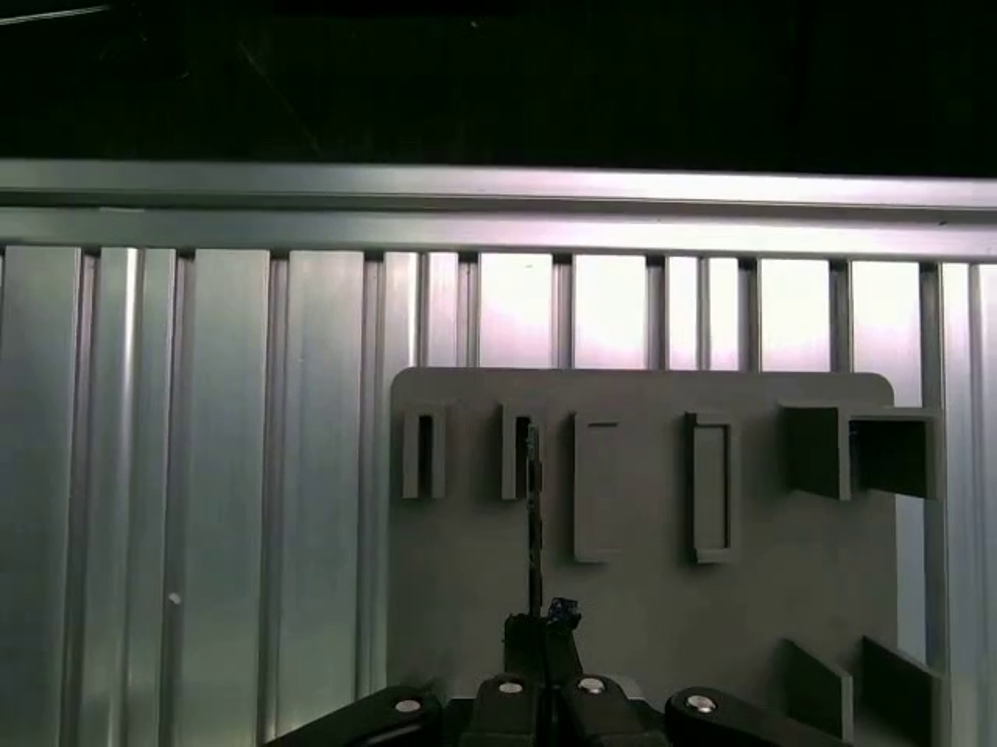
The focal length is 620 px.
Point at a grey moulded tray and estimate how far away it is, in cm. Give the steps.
Position in the image: (718, 505)
Opposite edges: (389, 553), (894, 560)
Apparent size = √((894 - 389)² + (560 - 553)²) = 505 px
Physical size ≈ 20.7 cm
Depth = focal length · physical size / apparent size = 620 · 20.7 / 505 = 25.4 cm
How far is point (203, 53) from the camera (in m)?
1.029
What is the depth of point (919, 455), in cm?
22.0
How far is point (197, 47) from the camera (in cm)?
102.9
